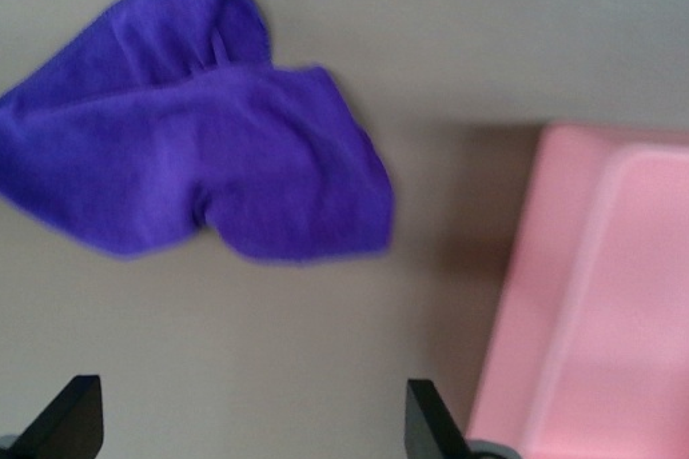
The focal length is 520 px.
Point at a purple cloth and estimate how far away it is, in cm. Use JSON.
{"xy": [160, 128], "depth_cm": 35.5}
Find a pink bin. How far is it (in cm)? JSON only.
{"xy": [600, 375], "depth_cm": 42.4}
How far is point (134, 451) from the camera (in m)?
0.472
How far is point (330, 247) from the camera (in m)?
0.385
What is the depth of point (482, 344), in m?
0.420
